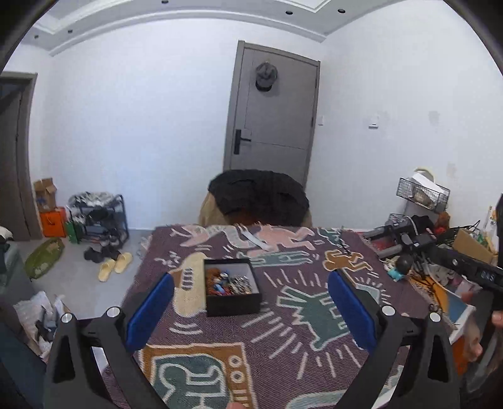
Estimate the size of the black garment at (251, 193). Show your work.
Physical size ~ 47.8 cm
Endpoints: (209, 185), (308, 205)
Apparent size = sqrt((308 - 209)**2 + (205 - 185)**2) = 101 px
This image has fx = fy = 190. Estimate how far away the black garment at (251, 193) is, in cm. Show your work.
Distance from the camera = focal length * physical size / apparent size = 190 * 47.8 / 101 = 89.9 cm
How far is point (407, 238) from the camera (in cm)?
51.2
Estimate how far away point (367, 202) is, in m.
1.166
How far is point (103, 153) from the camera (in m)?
1.427
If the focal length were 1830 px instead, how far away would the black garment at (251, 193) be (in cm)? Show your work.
Distance from the camera = focal length * physical size / apparent size = 1830 * 47.8 / 101 = 866.1 cm
